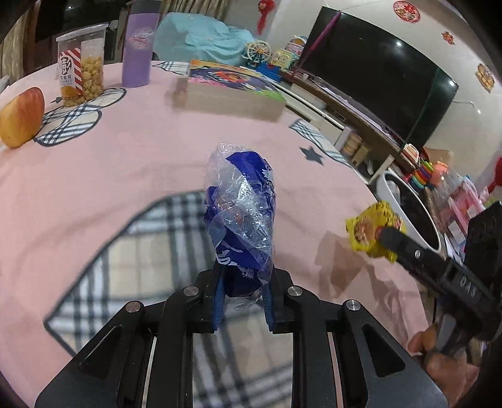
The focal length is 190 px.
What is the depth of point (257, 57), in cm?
143.2
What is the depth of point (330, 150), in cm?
32.4
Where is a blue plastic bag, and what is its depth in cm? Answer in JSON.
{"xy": [239, 214], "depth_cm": 10.2}
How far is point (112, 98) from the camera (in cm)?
24.1
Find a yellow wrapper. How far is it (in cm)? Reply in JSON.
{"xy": [363, 227], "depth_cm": 15.5}
